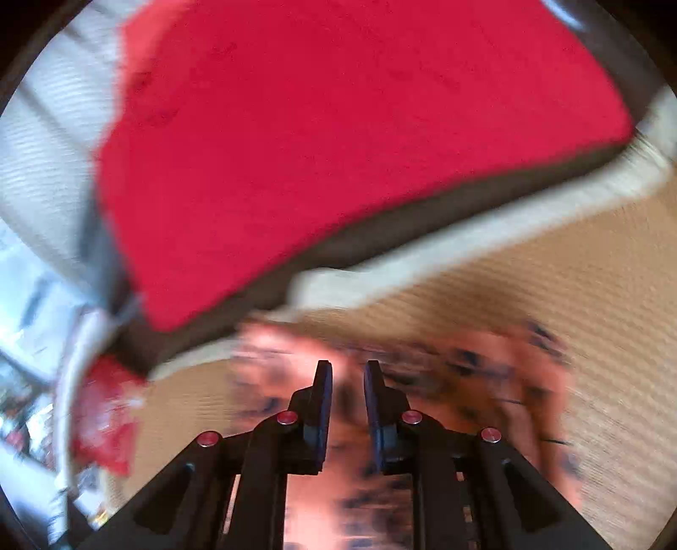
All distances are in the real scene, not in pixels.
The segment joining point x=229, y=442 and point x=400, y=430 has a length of fifty-three millimetres.
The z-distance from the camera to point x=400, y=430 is seventy-one millimetres.
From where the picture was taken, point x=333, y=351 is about one hundred seventy-one millimetres away.
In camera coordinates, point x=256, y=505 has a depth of forty-one millimetres.
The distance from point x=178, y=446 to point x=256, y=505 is three hundred ninety-six millimetres.
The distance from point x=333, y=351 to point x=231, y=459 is one hundred fifteen millimetres.
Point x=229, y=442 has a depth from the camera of sixty-seven millimetres.
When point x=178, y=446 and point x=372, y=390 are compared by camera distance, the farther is point x=178, y=446.
